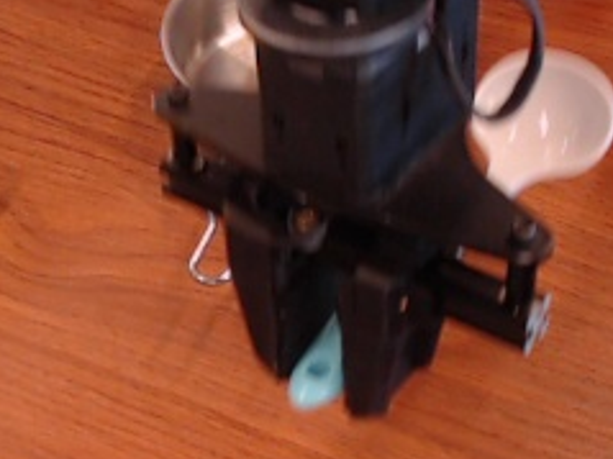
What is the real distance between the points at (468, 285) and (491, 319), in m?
0.009
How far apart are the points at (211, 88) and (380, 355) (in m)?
0.074
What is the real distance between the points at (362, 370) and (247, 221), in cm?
4.4
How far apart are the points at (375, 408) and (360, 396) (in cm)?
0.5
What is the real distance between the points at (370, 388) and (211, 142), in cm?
6.8
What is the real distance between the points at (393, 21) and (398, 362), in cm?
8.6
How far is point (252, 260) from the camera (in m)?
0.360
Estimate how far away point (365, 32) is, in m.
0.301
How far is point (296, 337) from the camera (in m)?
0.385
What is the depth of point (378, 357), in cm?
35.3
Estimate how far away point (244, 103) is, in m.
0.360
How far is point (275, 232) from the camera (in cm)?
35.6
